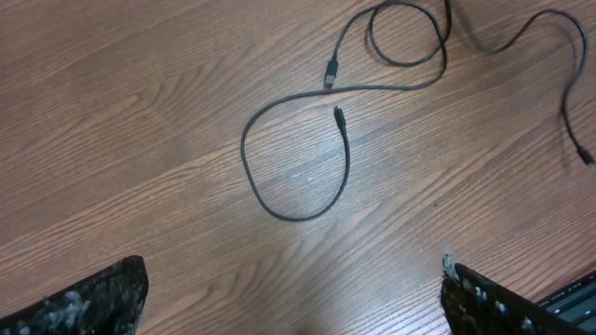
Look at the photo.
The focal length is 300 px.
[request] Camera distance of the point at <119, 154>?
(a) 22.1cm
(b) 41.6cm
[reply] b
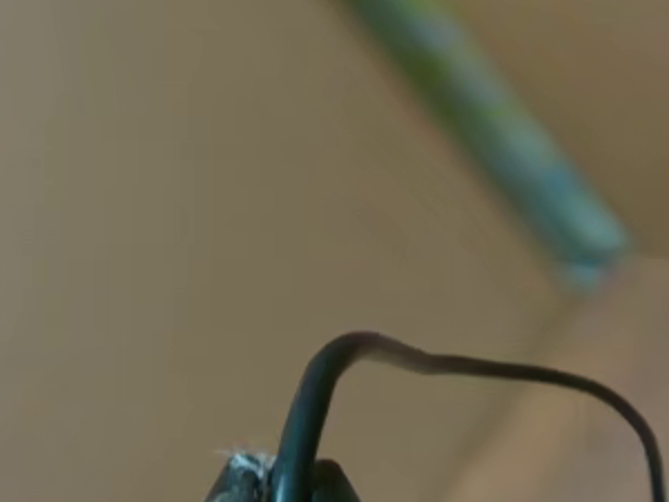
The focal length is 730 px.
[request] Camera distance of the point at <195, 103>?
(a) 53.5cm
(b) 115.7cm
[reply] a
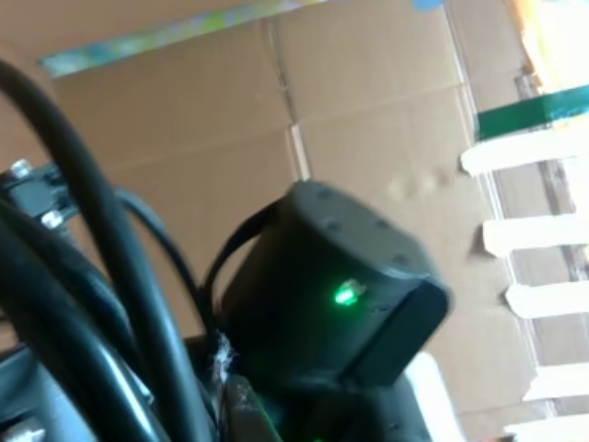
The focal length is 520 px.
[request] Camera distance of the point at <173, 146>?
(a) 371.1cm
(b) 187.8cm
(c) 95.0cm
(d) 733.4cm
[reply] c
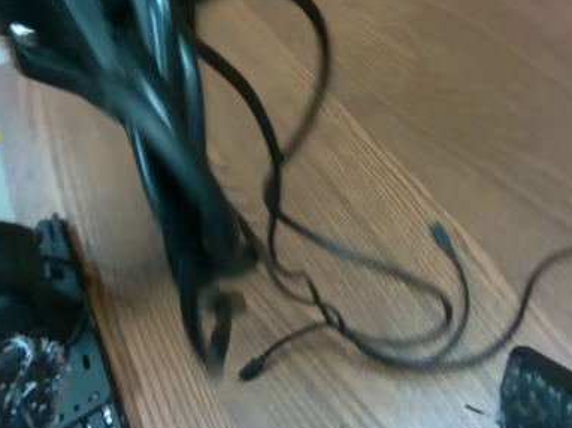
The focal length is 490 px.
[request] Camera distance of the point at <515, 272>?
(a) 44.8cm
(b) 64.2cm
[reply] a
